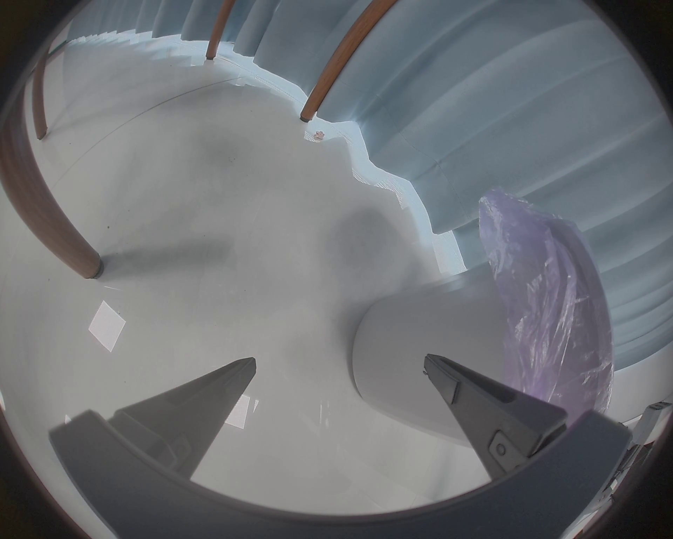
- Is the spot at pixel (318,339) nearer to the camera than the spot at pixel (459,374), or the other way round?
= spot at pixel (459,374)
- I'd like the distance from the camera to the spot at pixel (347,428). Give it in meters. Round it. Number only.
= 0.19
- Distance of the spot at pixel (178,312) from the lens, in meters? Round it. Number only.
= 0.14
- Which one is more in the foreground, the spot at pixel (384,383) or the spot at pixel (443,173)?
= spot at pixel (384,383)
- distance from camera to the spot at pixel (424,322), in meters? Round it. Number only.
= 0.15
